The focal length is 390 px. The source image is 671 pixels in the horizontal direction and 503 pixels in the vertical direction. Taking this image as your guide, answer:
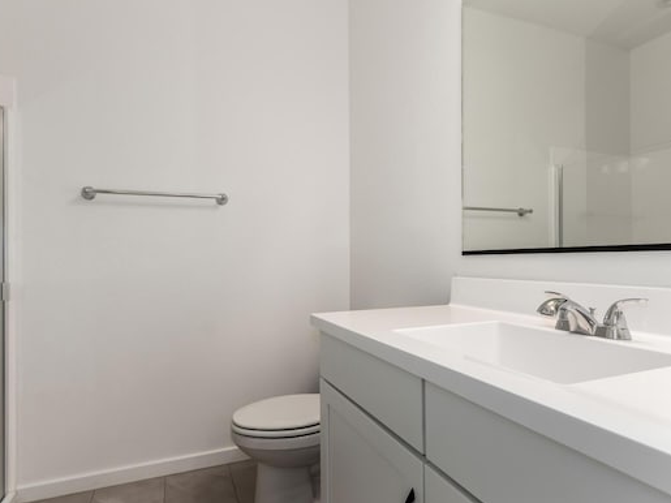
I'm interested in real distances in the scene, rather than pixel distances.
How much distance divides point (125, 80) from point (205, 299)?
99 cm

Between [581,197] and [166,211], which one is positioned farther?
[166,211]

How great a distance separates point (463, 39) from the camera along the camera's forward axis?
4.18 ft

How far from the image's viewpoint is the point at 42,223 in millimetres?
1444

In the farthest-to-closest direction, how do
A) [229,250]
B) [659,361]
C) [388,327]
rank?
[229,250], [388,327], [659,361]

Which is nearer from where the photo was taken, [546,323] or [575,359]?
[575,359]

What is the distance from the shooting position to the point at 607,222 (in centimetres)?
89

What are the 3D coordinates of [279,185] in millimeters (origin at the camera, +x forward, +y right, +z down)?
(1846, -273, -317)

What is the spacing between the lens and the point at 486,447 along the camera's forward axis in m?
0.51

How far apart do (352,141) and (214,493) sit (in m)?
1.70

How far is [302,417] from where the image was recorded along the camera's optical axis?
1341mm

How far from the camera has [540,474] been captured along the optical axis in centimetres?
43

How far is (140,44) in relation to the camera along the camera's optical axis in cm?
160

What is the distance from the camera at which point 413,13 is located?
151 cm

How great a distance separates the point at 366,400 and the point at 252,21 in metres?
1.76

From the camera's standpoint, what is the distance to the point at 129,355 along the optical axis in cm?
158

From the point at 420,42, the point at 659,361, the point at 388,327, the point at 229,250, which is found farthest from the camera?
the point at 229,250

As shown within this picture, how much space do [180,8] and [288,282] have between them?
1310 mm

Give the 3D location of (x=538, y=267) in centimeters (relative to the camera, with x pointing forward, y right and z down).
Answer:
(104, 53, 4)

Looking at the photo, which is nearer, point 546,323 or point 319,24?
point 546,323

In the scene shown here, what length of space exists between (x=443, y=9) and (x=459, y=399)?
4.37 feet

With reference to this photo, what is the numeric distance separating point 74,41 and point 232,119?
67 centimetres

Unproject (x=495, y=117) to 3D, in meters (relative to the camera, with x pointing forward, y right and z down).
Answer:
(1.19, 0.48, -0.40)
